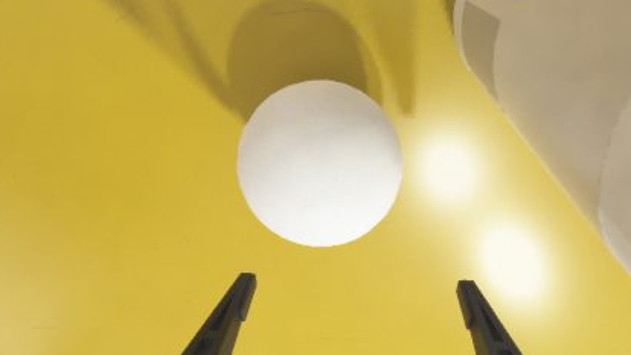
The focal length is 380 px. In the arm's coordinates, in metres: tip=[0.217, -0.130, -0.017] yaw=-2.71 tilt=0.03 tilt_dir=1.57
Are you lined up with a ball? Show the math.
Ball: at (319, 163)
Going straight down, the gripper lands at: (358, 232)
Error right in the image ≈ -0.011 m
Error up in the image ≈ 0.037 m
Image right, in the arm's axes = (cos(yaw), sin(yaw)) = (cos(-2.71), sin(-2.71)) = (-0.908, -0.418)
Image up, in the arm's axes = (-sin(yaw), cos(yaw)) = (0.418, -0.908)
Move = error right × image right + error up × image up = -0.011 × (-0.908, -0.418) + 0.037 × (0.418, -0.908) = (0.025, -0.029) m
Target = tip + move = (0.217, -0.130) + (0.025, -0.029) = (0.242, -0.159) m
Length of the move = √(0.025² + (-0.029)²) = 0.038 m
Lined up (within 0.02 m)? 0.038 ≥ 0.02, so no
